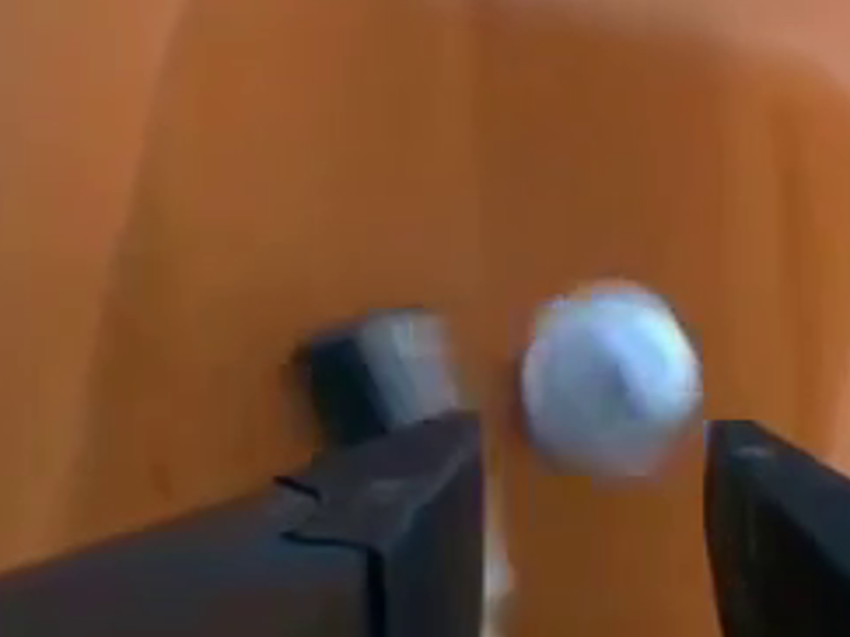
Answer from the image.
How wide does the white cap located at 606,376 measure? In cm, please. 2.4 centimetres.
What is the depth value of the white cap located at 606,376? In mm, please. 157 millimetres.
